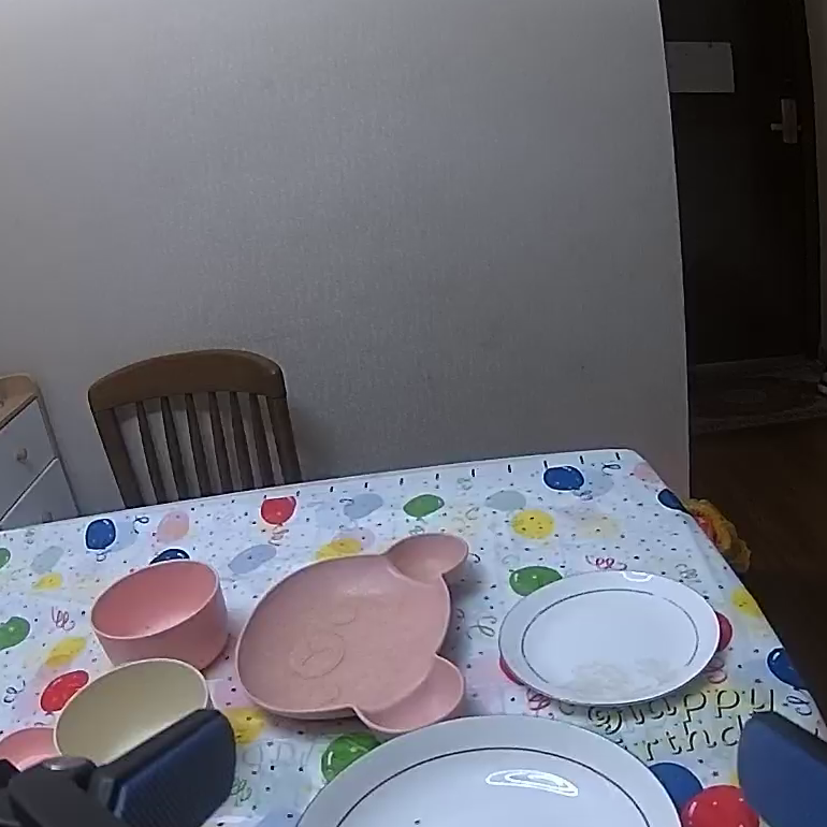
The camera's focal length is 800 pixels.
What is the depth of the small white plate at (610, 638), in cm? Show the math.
Actual span ≈ 15.8 cm
Edges: (497, 639), (721, 639)
Apparent span = 721 − 497 = 224 px
Distance = focal length × actual span ÷ apparent span = 800 × 15.8 ÷ 224 = 56.4 cm
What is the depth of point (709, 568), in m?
0.628
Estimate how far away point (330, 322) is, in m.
1.418
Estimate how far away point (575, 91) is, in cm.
125.8
